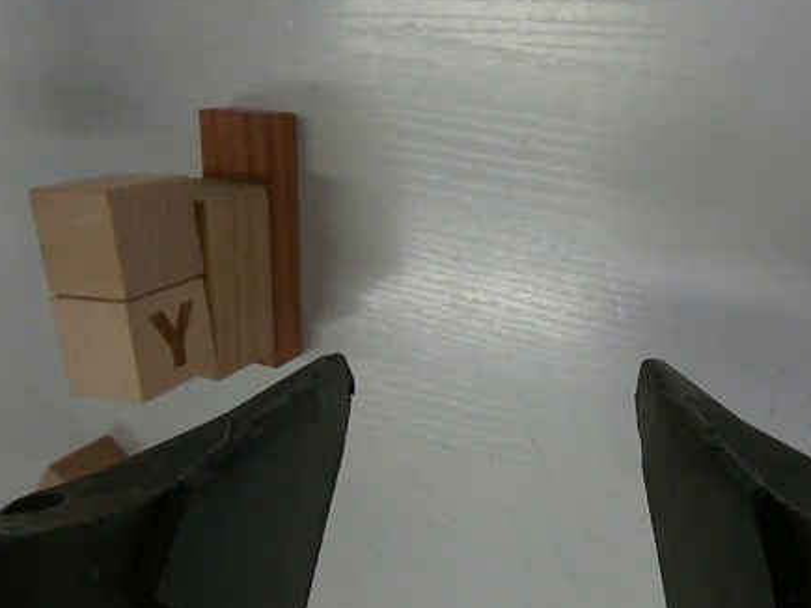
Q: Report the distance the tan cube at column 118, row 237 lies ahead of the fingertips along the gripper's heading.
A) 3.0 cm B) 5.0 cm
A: B
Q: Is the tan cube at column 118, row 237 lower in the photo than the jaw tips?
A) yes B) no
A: B
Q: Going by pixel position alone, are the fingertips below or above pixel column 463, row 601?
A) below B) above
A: B
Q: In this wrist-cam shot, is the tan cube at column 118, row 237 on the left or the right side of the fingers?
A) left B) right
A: A
